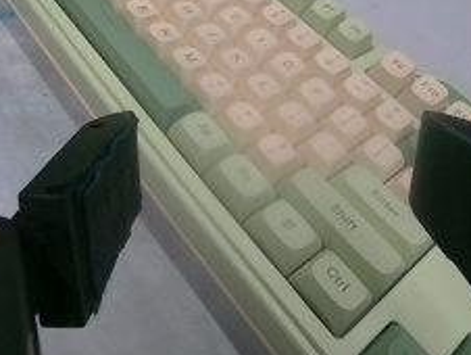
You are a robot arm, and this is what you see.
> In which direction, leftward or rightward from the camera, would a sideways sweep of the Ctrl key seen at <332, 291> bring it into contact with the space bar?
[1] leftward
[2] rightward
1
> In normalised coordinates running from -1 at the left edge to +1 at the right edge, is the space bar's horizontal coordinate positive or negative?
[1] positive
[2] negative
2
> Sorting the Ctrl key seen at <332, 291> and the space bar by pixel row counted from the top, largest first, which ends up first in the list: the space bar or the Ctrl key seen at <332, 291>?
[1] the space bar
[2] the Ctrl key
2
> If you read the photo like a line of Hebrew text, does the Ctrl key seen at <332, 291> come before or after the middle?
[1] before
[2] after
1
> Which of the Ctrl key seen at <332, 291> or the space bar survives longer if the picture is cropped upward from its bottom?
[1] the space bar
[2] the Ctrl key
1
